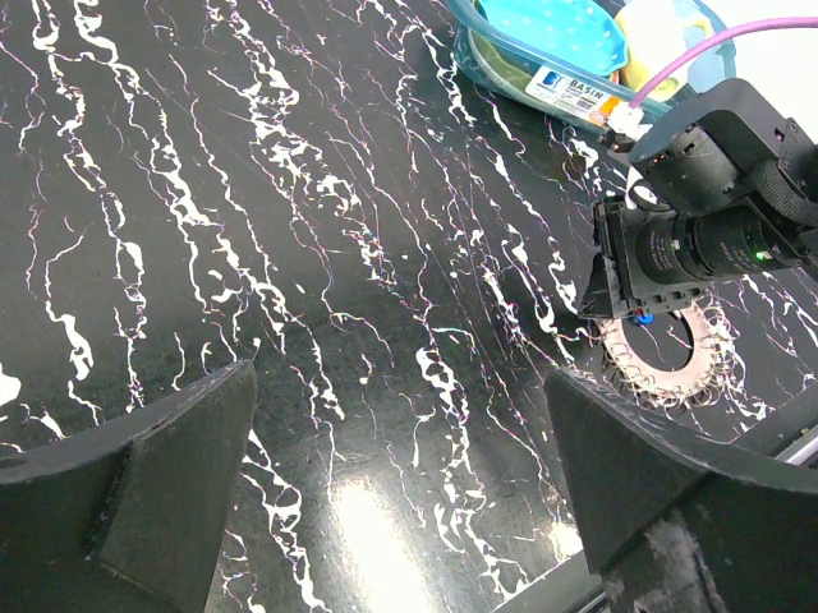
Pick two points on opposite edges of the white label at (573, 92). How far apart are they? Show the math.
Actual span ~ 3.6 cm
Edge pixels: (565, 110), (578, 81)
Span in the image = sqrt((578 - 565)**2 + (110 - 81)**2) = 32 px
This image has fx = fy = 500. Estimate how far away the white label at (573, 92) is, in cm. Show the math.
Distance = focal length * actual span / span in the image = 500 * 3.6 / 32 = 56.2 cm
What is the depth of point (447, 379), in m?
0.426
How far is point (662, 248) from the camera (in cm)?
36.6
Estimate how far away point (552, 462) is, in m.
0.422
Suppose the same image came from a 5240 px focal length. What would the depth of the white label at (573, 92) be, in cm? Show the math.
Distance = focal length * actual span / span in the image = 5240 * 3.6 / 32 = 589.5 cm
